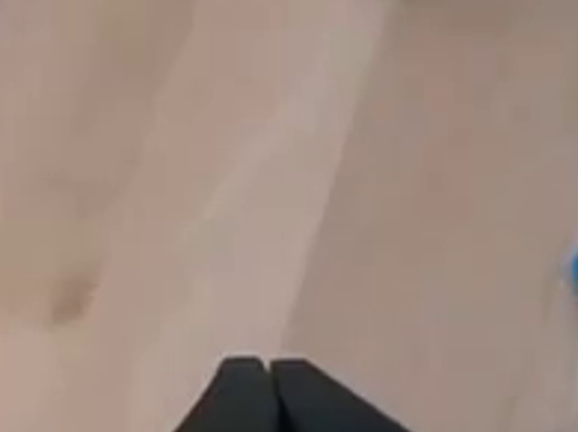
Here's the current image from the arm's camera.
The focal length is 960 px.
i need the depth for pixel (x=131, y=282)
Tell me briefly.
The distance from the camera to pixel (x=131, y=282) is 21.0 cm.
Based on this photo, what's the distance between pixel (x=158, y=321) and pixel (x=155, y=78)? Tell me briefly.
A string stretched from pixel (x=158, y=321) to pixel (x=155, y=78) would measure 6.0 cm.
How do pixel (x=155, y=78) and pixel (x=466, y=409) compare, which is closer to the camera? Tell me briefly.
Between pixel (x=155, y=78) and pixel (x=466, y=409), the lens is nearest to pixel (x=466, y=409).
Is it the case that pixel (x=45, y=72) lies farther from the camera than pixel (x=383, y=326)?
Yep
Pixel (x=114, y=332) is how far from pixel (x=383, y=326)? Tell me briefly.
As the crow flies, pixel (x=383, y=326) to pixel (x=114, y=332) is 5.9 cm.
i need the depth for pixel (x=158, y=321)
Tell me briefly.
From where the picture was taken, pixel (x=158, y=321) is about 20.5 cm away.
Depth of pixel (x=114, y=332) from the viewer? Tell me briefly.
Pixel (x=114, y=332) sits 20.7 cm from the camera.
